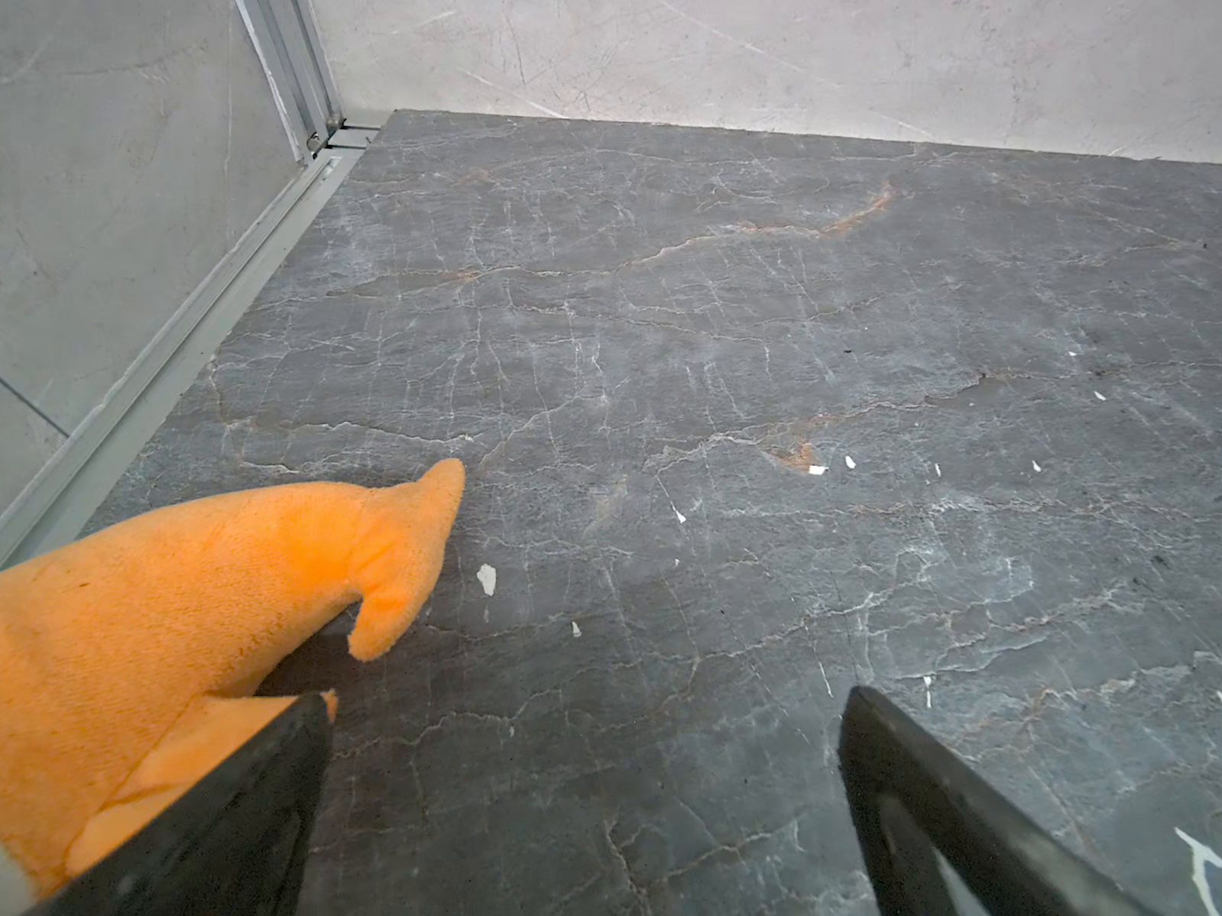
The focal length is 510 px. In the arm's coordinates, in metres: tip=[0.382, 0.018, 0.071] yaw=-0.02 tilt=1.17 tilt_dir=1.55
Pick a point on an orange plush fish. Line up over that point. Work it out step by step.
Orange plush fish: pixel (132, 603)
Where the gripper would land: (585, 782)
Error right in the picture ≈ -0.103 m
Error up in the picture ≈ 0.026 m
Picture right, in the arm's axes = (cos(yaw), sin(yaw)) = (cos(-0.02), sin(-0.02)) = (1.000, -0.020)
Picture up, in the arm's axes = (-sin(yaw), cos(yaw)) = (0.020, 1.000)
Move = error right × picture right + error up × picture up = -0.103 × (1.000, -0.020) + 0.026 × (0.020, 1.000) = (-0.102, 0.028) m
New position = tip + move = (0.382, 0.018) + (-0.102, 0.028) = (0.280, 0.046) m
Distance to move = √((-0.102)² + 0.028²) = 0.106 m
Lined up before moving (within 0.02 m)? 0.106 ≥ 0.02, so no
